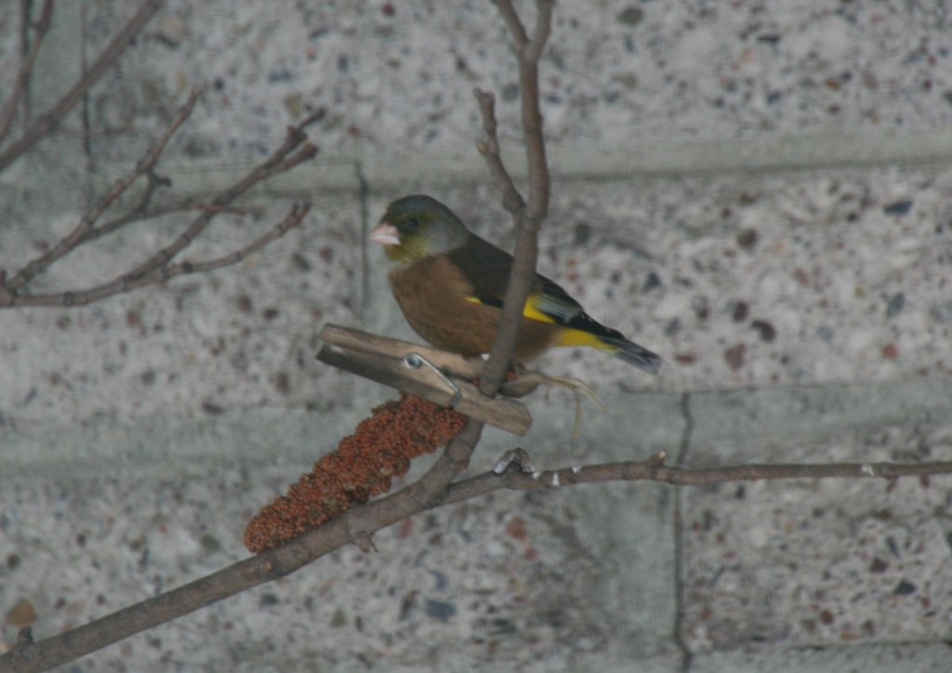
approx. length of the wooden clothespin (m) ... 0.076
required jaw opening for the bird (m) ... 0.045
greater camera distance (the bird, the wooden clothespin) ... bird
